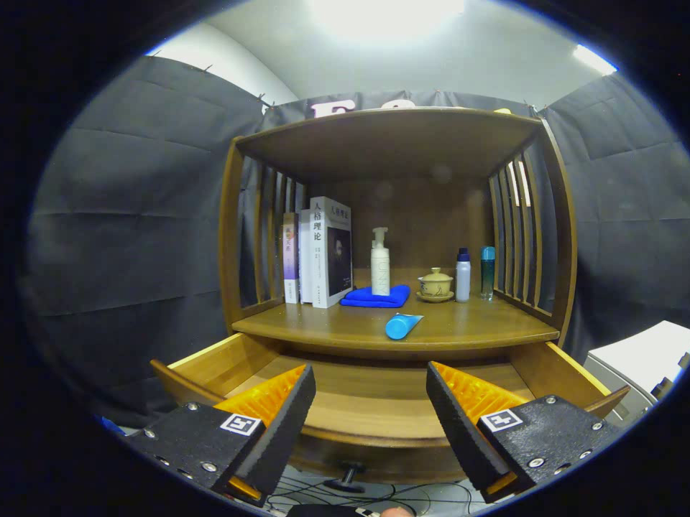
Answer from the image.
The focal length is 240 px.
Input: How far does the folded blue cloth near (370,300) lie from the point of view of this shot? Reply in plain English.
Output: The depth of the folded blue cloth near (370,300) is 486 mm.
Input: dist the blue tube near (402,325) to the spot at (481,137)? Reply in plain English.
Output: The blue tube near (402,325) and the spot at (481,137) sit about 387 mm from each other.
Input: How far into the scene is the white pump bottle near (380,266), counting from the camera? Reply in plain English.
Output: The white pump bottle near (380,266) lies at roughly 530 mm from the camera.
